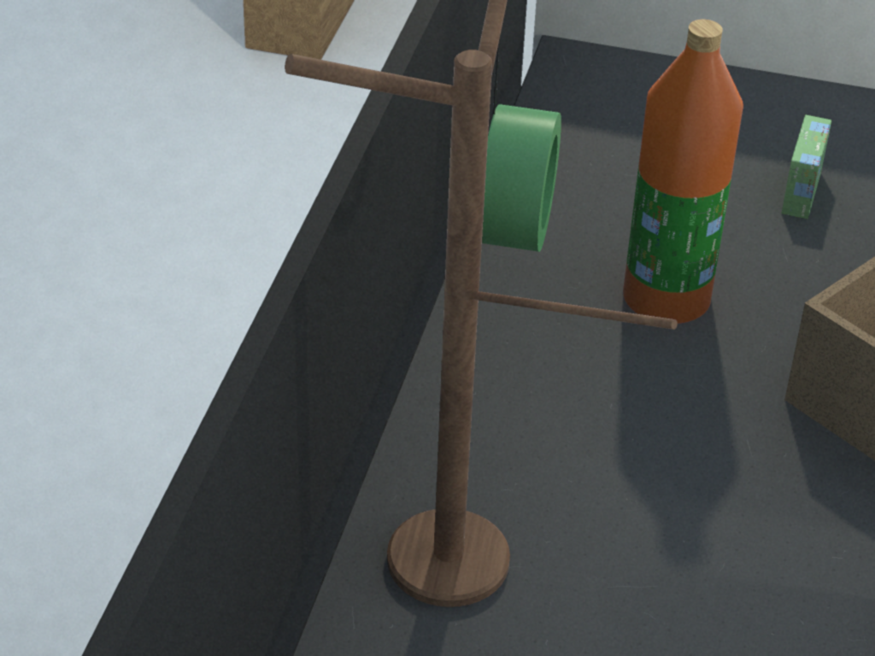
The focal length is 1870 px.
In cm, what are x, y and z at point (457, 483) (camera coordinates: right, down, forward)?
(1.6, 12.6, 151.3)

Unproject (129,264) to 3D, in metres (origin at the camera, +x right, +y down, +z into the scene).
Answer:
(-0.546, -0.113, 3.314)

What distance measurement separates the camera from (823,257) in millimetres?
1921

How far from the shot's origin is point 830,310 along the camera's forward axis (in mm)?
1672

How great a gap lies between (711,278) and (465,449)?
0.437 m

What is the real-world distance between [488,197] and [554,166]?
0.332ft

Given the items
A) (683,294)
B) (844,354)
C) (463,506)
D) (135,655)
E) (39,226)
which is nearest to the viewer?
(135,655)

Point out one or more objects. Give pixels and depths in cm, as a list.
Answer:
- bottle [683,181]: 172.2 cm

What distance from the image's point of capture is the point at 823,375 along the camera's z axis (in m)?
1.703

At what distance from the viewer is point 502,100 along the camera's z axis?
2177mm

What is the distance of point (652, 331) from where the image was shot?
1.826 metres

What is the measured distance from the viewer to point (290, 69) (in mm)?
1208

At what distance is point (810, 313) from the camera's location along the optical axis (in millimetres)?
1679

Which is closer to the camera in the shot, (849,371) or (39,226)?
(849,371)

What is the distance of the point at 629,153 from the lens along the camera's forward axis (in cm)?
204.9

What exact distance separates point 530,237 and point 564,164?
0.600 metres

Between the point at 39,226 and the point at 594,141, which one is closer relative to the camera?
the point at 594,141

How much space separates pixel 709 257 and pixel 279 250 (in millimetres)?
1654
